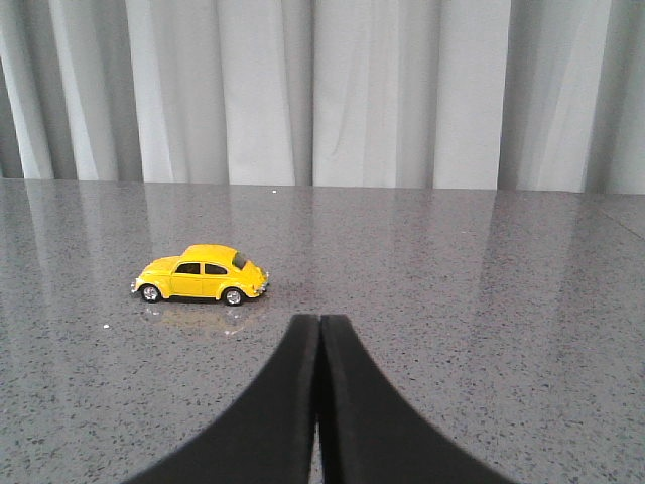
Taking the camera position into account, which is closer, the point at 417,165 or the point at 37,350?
the point at 37,350

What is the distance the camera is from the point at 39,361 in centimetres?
33.3

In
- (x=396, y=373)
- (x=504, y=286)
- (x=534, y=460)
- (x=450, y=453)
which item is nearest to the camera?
(x=450, y=453)

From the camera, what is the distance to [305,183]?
77.4 centimetres

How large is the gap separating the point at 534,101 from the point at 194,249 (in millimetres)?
537

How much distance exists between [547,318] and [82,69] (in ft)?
2.22

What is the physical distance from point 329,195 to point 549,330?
1.275ft

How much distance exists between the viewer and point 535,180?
738mm

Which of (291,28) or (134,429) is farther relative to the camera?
(291,28)

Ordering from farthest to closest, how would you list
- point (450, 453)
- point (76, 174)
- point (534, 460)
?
1. point (76, 174)
2. point (534, 460)
3. point (450, 453)

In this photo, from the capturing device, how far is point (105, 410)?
0.29 m

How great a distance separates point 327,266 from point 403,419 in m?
0.41

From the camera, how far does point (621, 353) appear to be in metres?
0.35

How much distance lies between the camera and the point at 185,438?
27.0 centimetres

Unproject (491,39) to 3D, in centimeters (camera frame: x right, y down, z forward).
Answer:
(22.9, -25.4, 66.6)

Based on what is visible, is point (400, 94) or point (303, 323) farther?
point (400, 94)

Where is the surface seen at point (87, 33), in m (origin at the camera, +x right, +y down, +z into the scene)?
(-0.326, -0.276, 0.703)

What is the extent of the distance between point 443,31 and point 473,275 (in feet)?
1.22

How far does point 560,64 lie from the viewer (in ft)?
2.19

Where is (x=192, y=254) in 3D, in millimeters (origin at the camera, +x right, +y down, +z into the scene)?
(-104, 20, 410)

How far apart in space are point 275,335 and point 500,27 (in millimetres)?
528

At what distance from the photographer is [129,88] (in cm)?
73.7

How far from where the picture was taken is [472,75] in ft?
2.25
